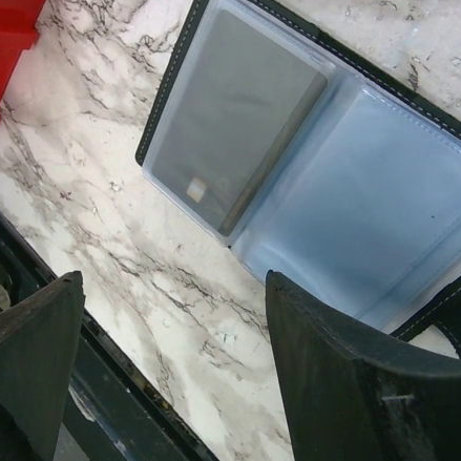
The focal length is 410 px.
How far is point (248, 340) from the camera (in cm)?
22.3
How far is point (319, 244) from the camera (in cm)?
17.1
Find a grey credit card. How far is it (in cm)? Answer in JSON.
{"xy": [250, 92], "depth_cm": 16.8}
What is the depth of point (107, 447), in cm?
35.6
